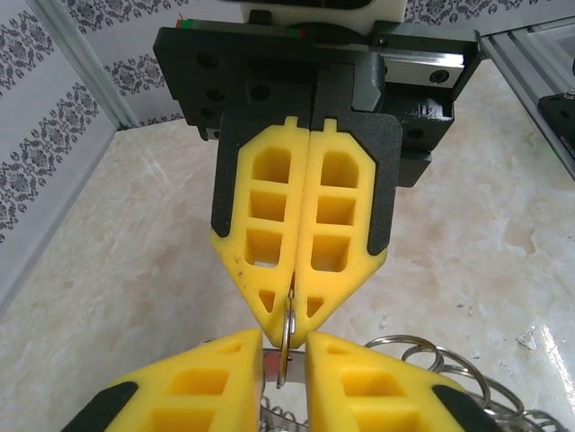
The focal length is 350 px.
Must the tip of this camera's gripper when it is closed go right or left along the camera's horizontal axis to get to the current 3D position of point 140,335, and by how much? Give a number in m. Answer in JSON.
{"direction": "left", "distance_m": 0.158}

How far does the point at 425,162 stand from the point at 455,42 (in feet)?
0.15

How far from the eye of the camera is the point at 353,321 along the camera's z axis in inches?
13.32

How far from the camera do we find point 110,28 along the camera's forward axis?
65.7cm

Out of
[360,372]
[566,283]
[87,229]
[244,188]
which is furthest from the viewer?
[87,229]

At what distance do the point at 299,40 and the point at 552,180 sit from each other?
15.78 inches

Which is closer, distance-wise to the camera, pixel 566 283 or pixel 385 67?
pixel 385 67

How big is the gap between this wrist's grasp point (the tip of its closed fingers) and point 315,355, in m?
0.02

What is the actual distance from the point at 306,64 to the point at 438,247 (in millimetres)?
313

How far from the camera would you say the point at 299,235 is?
0.331 feet

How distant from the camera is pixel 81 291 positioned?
1.511ft

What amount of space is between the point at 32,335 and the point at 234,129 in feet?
1.55

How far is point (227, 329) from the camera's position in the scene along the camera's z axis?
0.37 metres

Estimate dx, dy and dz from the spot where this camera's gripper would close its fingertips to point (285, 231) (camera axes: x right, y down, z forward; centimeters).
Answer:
(0.0, -3.1, 0.7)

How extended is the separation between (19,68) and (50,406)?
528mm

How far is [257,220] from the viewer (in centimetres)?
10.2

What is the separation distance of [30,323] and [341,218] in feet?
1.63

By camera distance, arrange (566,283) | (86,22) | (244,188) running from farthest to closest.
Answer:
(86,22) → (566,283) → (244,188)

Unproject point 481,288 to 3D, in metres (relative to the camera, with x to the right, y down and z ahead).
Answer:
(0.186, 0.065, 0.327)

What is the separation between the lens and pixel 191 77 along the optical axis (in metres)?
0.12

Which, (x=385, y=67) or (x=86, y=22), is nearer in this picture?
(x=385, y=67)

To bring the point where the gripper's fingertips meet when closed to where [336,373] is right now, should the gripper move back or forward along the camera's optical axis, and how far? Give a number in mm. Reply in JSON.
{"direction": "back", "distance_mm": 25}

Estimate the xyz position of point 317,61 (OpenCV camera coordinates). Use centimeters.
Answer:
(1.1, -4.7, 10.5)

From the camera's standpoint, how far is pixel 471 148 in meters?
0.45

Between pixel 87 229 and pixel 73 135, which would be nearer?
pixel 87 229

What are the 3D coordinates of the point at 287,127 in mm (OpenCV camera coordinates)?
(2, -26, 102)

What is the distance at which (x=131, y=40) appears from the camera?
669 millimetres
